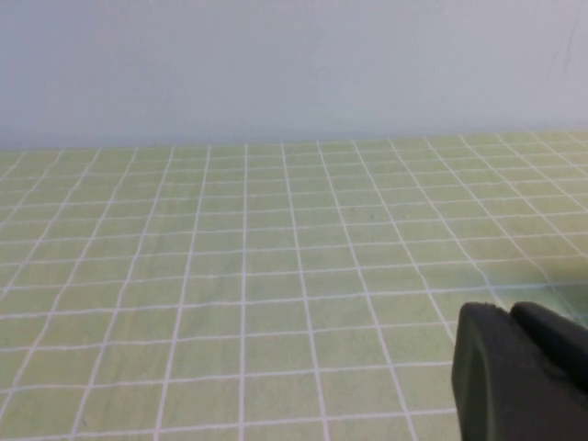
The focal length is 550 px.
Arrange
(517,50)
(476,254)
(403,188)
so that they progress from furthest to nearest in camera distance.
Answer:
(517,50), (403,188), (476,254)

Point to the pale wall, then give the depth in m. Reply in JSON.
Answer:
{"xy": [294, 64], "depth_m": 0.718}

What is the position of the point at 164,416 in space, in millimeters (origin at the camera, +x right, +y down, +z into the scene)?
(-77, 115, 341)

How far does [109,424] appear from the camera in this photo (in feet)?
1.105

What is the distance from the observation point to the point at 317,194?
0.629 meters

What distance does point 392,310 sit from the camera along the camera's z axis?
1.413ft

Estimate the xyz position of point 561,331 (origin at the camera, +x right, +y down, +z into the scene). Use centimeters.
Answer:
(4.6, 1.7, 9.5)

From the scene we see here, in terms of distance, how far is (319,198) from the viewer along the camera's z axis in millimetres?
619

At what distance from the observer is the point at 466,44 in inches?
28.07

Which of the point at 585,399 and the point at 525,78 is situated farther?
the point at 525,78

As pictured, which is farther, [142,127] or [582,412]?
[142,127]

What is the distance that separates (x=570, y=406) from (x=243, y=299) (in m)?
0.387

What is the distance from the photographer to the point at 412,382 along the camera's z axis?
0.360 metres

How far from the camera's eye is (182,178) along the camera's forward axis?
681 millimetres

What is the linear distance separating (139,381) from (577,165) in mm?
572

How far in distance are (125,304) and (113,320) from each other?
20mm

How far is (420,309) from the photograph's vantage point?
431 millimetres

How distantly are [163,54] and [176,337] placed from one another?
428mm
